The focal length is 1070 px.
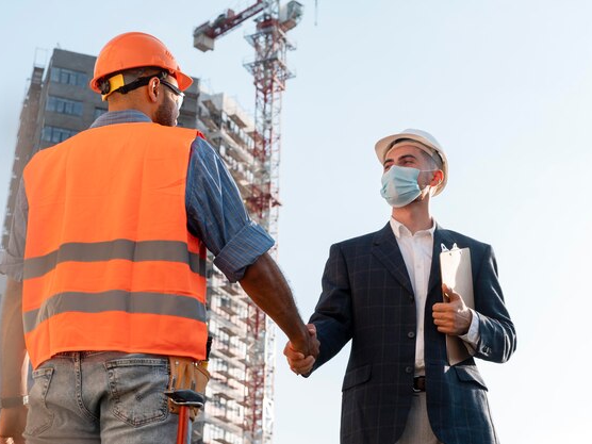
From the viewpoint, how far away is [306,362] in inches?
219

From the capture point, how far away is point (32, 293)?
179 inches

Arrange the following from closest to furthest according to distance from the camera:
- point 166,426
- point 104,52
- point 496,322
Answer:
point 166,426 → point 104,52 → point 496,322

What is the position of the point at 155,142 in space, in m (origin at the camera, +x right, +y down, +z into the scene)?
(-0.59, -0.33, 4.48)

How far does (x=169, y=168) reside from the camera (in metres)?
4.40

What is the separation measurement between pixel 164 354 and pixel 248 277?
518 mm

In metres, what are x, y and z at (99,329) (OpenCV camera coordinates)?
(-0.76, 0.42, 4.17)

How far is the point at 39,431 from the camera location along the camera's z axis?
418 cm

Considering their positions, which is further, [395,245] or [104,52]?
[395,245]

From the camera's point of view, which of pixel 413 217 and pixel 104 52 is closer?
pixel 104 52

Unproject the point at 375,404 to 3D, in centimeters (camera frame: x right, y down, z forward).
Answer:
(44, 102, 600)

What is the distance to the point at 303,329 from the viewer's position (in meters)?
4.77

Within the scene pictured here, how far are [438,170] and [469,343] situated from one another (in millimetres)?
1281

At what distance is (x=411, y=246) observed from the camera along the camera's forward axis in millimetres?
6603

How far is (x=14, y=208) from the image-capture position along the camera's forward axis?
16.3 feet

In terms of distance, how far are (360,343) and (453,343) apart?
1.89 ft

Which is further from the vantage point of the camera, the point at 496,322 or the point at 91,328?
the point at 496,322

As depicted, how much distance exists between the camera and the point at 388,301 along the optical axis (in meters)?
6.30

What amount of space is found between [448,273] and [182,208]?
215 cm

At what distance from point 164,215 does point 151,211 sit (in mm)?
57

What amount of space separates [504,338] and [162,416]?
274cm

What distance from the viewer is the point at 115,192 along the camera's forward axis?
14.4 ft

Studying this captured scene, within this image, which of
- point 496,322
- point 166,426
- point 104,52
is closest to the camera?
point 166,426
